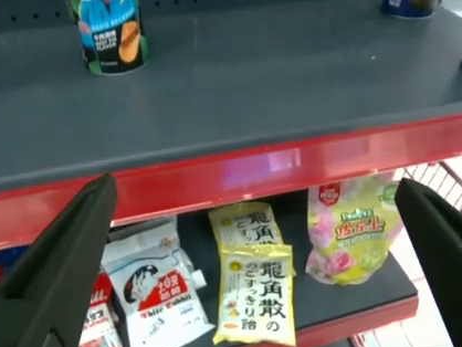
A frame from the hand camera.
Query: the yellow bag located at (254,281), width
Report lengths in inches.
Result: ~4.9 inches
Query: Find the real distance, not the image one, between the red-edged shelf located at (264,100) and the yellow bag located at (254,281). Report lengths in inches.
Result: ~15.4 inches
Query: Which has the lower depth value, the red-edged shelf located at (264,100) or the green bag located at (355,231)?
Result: The red-edged shelf
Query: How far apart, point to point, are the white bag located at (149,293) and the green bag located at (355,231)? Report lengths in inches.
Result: ~14.0 inches
